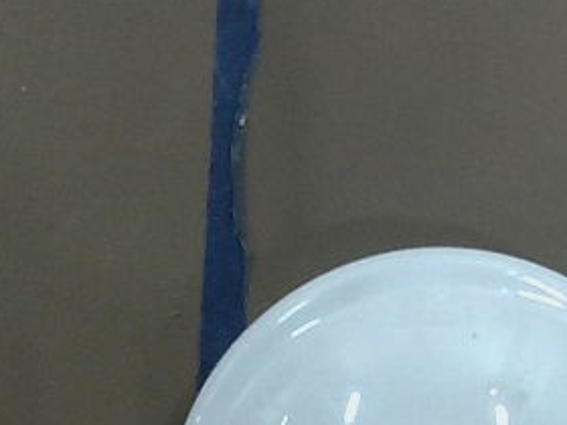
If I'm looking through this camera, how far away is pixel (288, 353)?
=> around 18.3 cm
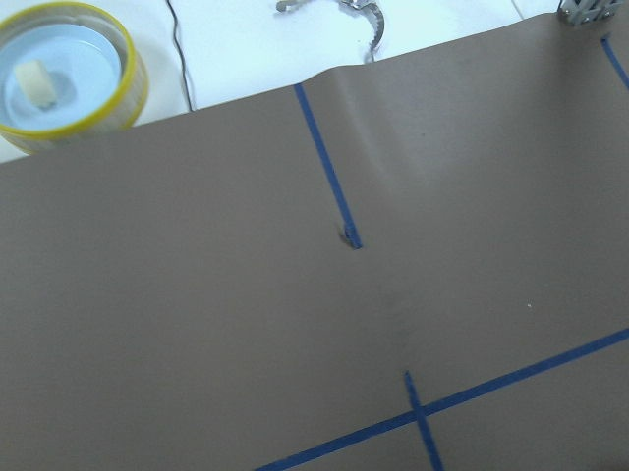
If I'm looking through this camera, how far away is pixel (159, 304)?
=> around 45.6 cm
